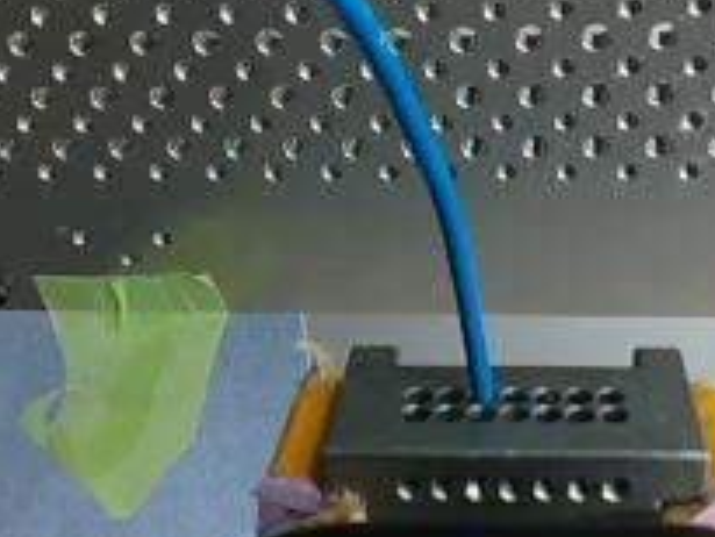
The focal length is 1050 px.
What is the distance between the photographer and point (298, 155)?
0.360m

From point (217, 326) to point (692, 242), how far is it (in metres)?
0.184

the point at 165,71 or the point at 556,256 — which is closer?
the point at 165,71

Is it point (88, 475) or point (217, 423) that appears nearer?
point (88, 475)

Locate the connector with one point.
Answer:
(510, 413)

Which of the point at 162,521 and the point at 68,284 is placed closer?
the point at 68,284

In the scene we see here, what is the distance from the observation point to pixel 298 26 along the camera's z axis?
32.5cm

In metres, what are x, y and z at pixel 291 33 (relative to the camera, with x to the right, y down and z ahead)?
(-0.020, -0.072, 0.327)

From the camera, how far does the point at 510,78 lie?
322 mm

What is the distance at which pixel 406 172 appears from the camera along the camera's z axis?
13.96 inches

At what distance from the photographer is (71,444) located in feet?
1.344

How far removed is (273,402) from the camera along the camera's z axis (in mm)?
498

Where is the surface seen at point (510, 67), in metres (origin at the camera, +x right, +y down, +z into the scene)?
(0.047, -0.062, 0.320)

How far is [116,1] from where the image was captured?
1.089 feet

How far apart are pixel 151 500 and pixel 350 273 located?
0.729 ft

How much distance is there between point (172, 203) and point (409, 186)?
0.086 meters

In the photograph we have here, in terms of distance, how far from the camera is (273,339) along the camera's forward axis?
47.6cm

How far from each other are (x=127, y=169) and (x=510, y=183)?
0.133 m
